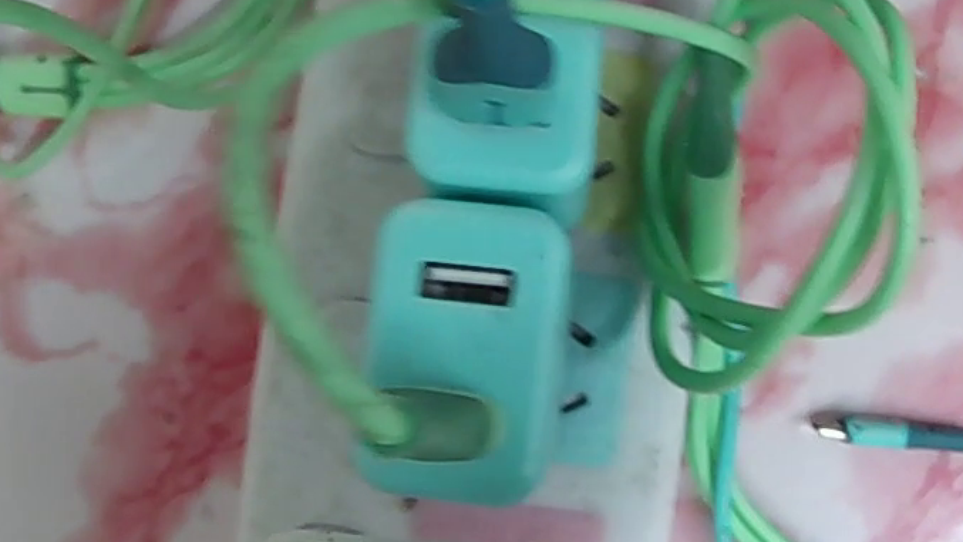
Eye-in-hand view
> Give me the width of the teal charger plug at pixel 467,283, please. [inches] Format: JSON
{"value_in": 1.0}
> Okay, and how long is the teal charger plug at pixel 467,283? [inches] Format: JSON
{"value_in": 1.6}
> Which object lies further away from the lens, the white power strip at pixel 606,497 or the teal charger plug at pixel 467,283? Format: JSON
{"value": "white power strip"}
